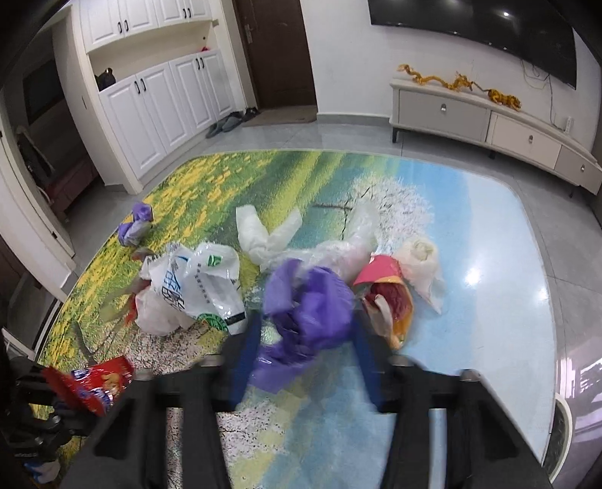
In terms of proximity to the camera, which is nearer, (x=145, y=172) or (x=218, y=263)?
(x=218, y=263)

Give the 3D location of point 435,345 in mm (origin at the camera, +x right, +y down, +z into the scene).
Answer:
(89, 66, 126)

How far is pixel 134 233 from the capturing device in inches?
9.72

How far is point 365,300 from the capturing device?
135 mm

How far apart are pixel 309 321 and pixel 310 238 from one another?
0.118 m

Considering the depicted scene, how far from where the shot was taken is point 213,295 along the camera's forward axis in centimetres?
14.4

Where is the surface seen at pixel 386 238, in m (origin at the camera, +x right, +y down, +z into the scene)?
(0.075, -0.006, 0.197)

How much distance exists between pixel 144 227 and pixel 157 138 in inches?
74.47

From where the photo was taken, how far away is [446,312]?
140 millimetres

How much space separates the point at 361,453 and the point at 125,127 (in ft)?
6.843

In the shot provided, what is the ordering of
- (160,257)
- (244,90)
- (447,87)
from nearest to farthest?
(160,257)
(447,87)
(244,90)

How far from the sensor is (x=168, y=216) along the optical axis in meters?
0.291

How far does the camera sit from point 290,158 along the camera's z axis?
0.328 meters

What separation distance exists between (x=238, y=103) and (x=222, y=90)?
0.259 meters

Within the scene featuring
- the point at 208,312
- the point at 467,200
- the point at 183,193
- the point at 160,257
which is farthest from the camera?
the point at 183,193

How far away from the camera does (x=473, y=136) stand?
1.034 m

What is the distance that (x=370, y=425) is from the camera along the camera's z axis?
4.01 inches

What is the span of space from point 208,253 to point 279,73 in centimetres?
265.9

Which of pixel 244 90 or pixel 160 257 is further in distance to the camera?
pixel 244 90

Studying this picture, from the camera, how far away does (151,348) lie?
157mm

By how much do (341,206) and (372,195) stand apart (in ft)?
0.127

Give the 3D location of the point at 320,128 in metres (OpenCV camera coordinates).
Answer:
(0.144, -0.901, 1.662)

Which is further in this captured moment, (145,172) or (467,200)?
(145,172)
